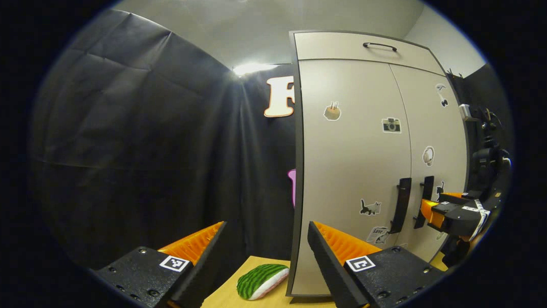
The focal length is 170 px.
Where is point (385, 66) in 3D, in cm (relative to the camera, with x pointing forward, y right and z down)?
(28.8, 29.6, -25.7)

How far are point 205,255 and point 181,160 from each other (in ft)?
1.826

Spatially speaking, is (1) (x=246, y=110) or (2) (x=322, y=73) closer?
(2) (x=322, y=73)

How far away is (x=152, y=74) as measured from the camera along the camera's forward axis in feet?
1.249

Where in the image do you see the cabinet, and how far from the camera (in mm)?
[350,171], 305 mm

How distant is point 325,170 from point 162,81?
61.4 centimetres

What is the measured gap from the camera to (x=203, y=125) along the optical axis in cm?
67.2

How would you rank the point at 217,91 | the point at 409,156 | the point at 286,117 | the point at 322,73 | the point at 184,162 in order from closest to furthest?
1. the point at 409,156
2. the point at 322,73
3. the point at 184,162
4. the point at 217,91
5. the point at 286,117

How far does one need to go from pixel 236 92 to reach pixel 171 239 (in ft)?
3.257

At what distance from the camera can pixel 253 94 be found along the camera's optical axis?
99.9cm

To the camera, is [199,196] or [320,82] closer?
[320,82]

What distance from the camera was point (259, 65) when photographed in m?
1.027

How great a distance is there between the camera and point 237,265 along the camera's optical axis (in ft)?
2.633

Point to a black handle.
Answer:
[380,46]

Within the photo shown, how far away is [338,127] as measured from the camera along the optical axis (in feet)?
1.032

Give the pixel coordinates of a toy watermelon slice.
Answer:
(262, 281)

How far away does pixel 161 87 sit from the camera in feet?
1.414

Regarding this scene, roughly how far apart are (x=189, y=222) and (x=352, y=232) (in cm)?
58.0

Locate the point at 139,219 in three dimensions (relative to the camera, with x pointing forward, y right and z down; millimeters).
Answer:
(341, -421, 237)

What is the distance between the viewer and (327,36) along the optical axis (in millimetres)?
335
